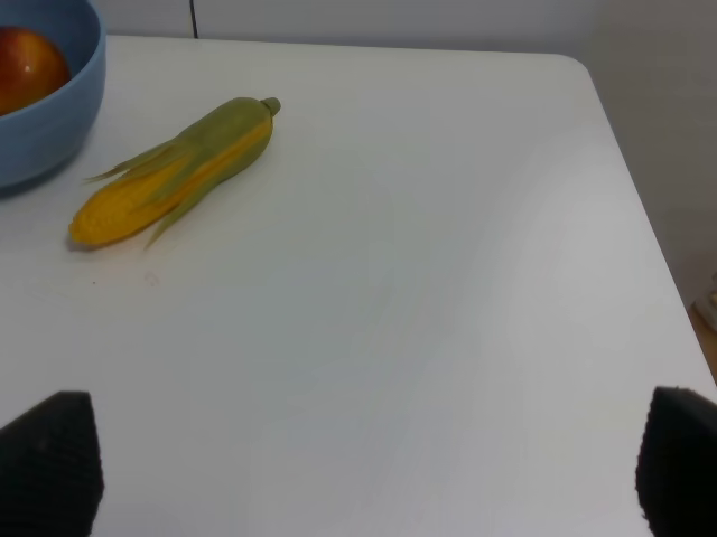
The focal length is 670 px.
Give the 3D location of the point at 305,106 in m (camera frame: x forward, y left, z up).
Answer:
(0.622, 0.046, 0.153)

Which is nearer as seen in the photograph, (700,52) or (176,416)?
(176,416)

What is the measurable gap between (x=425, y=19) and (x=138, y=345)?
0.449m

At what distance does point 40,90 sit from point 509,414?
0.414 metres

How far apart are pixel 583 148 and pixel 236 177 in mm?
309

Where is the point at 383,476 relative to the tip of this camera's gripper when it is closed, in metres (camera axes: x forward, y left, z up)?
(0.281, -0.012, -0.090)

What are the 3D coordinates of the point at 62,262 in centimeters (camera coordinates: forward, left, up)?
(48.6, 21.0, 0.8)

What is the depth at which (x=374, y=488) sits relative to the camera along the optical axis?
396mm

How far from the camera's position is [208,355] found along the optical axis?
17.54 inches

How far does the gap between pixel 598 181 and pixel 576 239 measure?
0.257 feet

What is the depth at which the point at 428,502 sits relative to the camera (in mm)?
393

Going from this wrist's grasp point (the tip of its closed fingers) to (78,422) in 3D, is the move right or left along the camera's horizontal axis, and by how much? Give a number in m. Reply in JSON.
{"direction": "left", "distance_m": 0.049}

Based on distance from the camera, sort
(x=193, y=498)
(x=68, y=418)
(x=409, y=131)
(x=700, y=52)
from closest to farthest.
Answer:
(x=68, y=418) → (x=193, y=498) → (x=409, y=131) → (x=700, y=52)

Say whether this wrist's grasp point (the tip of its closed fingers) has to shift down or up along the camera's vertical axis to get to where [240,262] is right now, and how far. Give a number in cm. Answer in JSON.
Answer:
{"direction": "up", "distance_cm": 3.9}

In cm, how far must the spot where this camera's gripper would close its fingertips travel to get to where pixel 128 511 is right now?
30.8

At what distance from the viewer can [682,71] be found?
0.763m

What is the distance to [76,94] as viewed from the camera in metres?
0.484

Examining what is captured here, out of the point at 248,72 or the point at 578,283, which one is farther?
the point at 248,72

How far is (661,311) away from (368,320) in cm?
21.5

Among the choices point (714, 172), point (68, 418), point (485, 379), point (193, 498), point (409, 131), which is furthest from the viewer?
point (714, 172)

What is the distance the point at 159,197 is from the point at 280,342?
0.460ft

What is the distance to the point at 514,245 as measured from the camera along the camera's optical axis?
52.8cm

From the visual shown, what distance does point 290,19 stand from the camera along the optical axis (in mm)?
682

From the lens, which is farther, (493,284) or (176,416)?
(493,284)

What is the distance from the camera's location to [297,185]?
1.821ft

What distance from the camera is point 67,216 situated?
0.515m

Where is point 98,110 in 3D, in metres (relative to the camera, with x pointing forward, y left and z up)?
(0.540, 0.204, 0.129)
